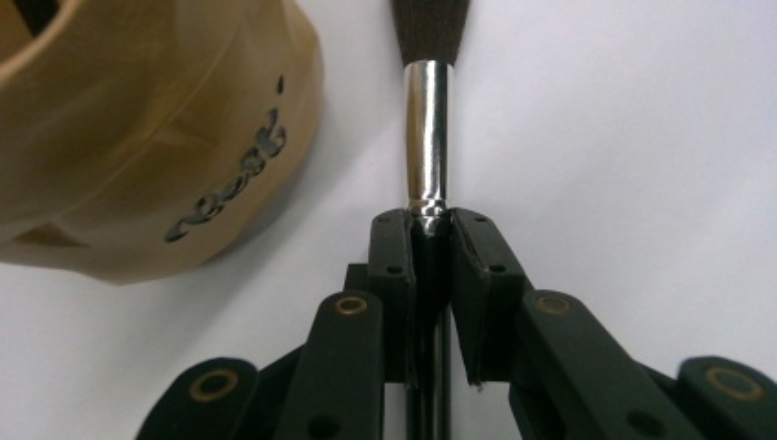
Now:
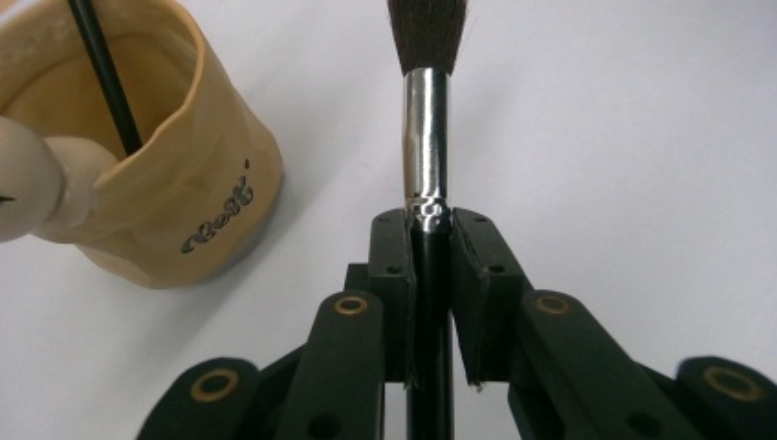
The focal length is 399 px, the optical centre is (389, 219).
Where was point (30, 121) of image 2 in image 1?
out of view
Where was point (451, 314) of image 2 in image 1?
on the gripper
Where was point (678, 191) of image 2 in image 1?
out of view
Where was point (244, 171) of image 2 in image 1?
[275, 99]
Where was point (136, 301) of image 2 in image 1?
[103, 286]
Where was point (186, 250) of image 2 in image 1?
[174, 236]
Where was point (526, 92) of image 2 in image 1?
out of view
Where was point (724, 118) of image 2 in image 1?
out of view
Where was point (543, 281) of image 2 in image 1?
[709, 286]
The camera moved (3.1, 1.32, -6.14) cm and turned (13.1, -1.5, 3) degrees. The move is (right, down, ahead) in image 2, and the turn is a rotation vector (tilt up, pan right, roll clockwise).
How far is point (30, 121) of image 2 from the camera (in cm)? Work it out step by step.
Match in image 1: out of view, so can't triangulate
Estimated depth ≈ 12.6 cm
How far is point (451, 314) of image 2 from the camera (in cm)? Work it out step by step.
Match in image 1: it moves with the camera, so can't triangulate
Estimated depth ≈ 9.0 cm
